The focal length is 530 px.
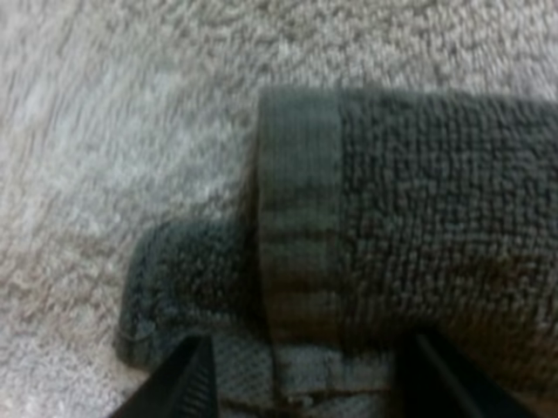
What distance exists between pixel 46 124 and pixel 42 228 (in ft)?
0.086

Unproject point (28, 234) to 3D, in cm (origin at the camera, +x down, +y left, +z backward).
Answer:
(0.4, 6.5, -13.6)

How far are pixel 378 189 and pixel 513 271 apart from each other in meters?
0.032

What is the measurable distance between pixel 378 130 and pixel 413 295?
0.123 feet

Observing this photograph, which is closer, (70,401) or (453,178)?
(453,178)

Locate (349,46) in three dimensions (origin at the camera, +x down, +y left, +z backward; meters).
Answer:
(-0.039, -0.015, -0.122)

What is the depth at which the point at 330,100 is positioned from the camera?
0.124 m

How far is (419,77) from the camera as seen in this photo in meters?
0.126

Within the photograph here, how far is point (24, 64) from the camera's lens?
4.91 inches

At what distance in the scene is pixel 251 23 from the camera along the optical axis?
122 mm

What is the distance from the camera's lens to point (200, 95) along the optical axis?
12.6cm

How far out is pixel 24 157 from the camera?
13.1 centimetres

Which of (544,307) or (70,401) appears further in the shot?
(70,401)

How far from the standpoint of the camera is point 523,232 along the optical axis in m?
0.108

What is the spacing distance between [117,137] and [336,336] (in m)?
0.070

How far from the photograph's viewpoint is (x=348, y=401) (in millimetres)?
118

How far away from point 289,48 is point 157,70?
31 mm

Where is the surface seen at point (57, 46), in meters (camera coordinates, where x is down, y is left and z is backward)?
(-0.039, 0.053, -0.124)

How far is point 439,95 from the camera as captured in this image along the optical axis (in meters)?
0.123
